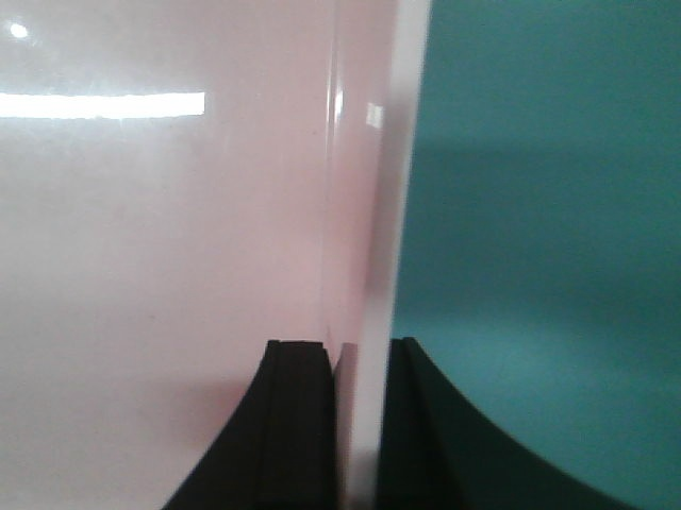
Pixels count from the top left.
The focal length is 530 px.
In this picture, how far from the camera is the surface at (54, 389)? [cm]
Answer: roughly 19.6 cm
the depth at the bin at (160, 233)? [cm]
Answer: roughly 19.1 cm
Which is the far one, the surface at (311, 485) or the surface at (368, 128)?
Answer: the surface at (368, 128)
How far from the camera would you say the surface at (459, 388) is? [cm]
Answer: roughly 54.7 cm
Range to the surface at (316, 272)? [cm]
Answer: roughly 20.3 cm
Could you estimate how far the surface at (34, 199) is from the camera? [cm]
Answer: roughly 18.4 cm
